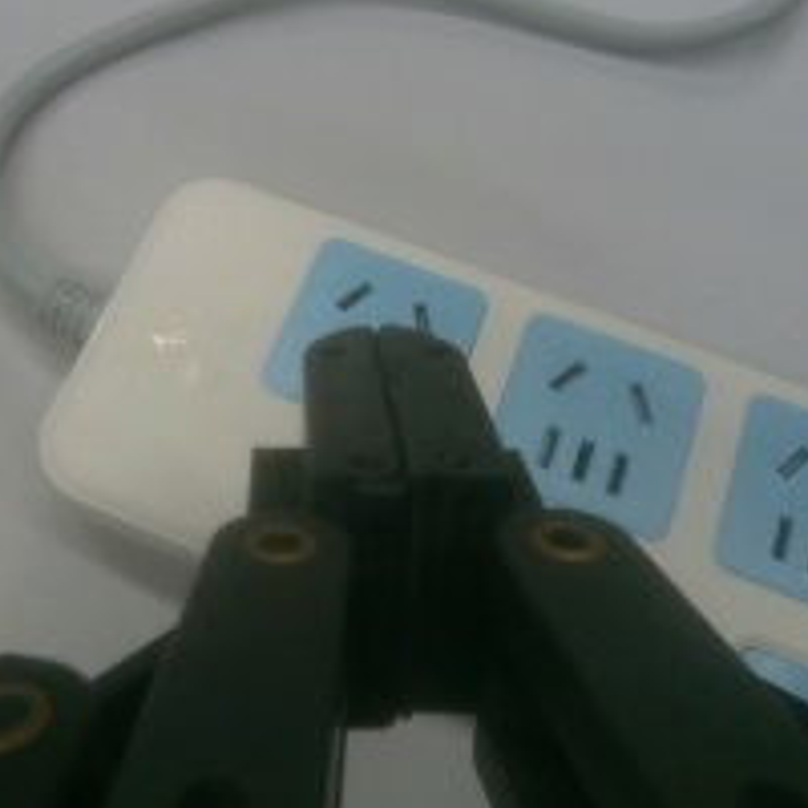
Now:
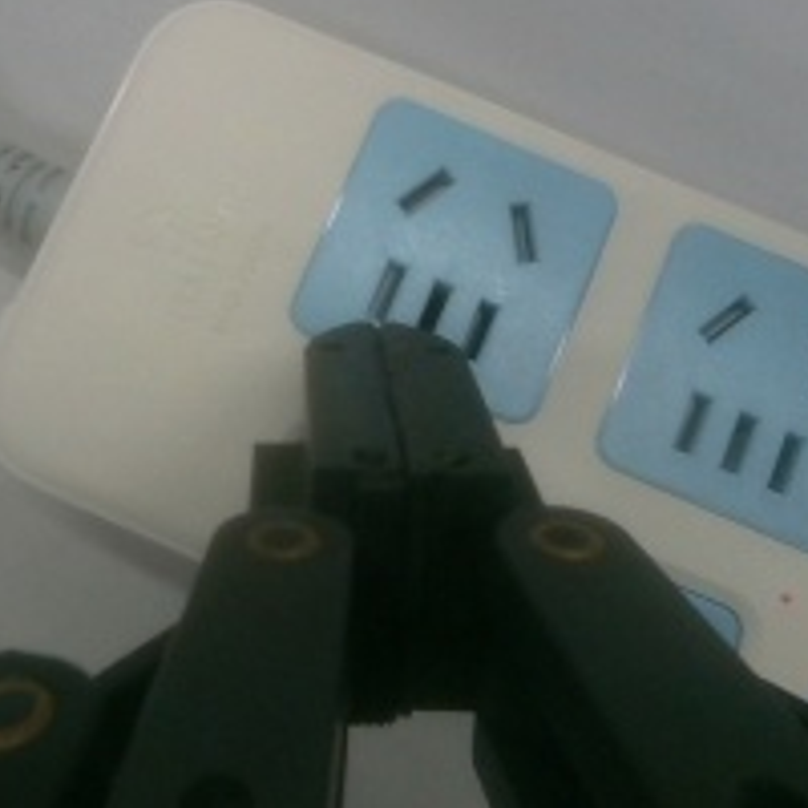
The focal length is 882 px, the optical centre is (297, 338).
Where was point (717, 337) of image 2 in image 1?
[563, 389]
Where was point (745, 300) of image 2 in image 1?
[580, 364]
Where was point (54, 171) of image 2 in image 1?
[97, 295]
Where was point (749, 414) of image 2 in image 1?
[589, 440]
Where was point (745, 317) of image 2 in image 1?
[581, 375]
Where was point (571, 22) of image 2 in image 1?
[468, 197]
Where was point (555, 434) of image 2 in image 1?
hidden
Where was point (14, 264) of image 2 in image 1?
[62, 371]
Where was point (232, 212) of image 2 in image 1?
[222, 313]
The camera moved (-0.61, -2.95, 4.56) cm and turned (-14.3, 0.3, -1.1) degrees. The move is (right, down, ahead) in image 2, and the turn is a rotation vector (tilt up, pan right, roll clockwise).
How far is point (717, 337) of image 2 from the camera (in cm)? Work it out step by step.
Match in image 1: (563, 389)
Lens distortion: small
Corrected for the turn = (563, 389) rotated by (14.3, -0.3, 1.1) degrees = (563, 172)
Disparity in y = 172 - 337 = -165 px
Pixels from centre = 172 - 338 = -166 px
Depth = (focal length * move down - pixels from centre * move ahead) / disparity = (882 * (-2.95) - (-166) * 4.56) / (-165) = (-2601.9 - (-756.96)) / (-165) = -1844.94 / (-165) = 11.2 cm
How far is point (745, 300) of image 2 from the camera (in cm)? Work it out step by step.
Match in image 1: (580, 364)
Lens distortion: small
Corrected for the turn = (580, 364) rotated by (14.3, -0.3, 1.1) degrees = (583, 146)
Disparity in x = 583 - 745 = -162 px
Pixels from centre = 583 - 297 = 286 px
Depth = (focal length * move right - pixels from centre * move ahead) / disparity = (882 * (-0.61) - 286 * 4.56) / (-162) = (-538.02 - 1304.16) / (-162) = -1842.18 / (-162) = 11.4 cm
